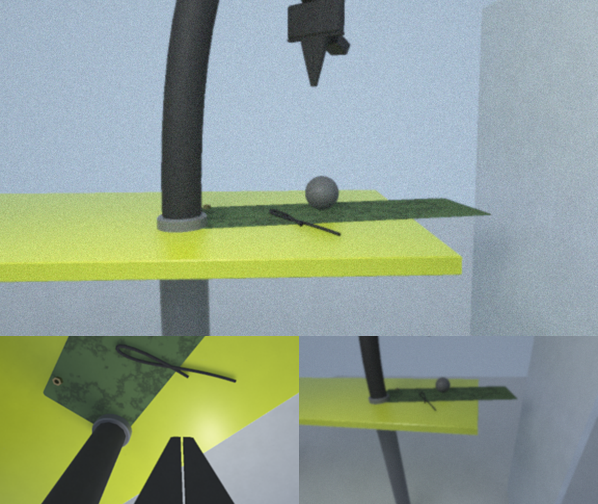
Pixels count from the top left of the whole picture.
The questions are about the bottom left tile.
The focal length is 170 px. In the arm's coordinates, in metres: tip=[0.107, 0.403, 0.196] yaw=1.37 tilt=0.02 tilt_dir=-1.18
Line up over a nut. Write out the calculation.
Nut: at (56, 381)
Going straight down, the gripper lands at: (180, 348)
Gap right in the image ≈ -0.260 m
Gap up in the image ≈ -0.067 m
Image right, in the arm's axes = (cos(yaw), sin(yaw)) = (cos(1.37), sin(1.37)) = (0.199, 0.980)
Image up, in the arm's axes = (-sin(yaw), cos(yaw)) = (-0.980, 0.199)
Move = gap right × image right + gap up × image up = -0.260 × (0.199, 0.980) + (-0.067) × (-0.980, 0.199) = (0.014, -0.268) m
New position = tip + move = (0.107, 0.403) + (0.014, -0.268) = (0.121, 0.135) m
Distance to move = √(0.014² + (-0.268)²) = 0.268 m
Lined up before the move (within 0.02 m)? 0.268 ≥ 0.02, so no
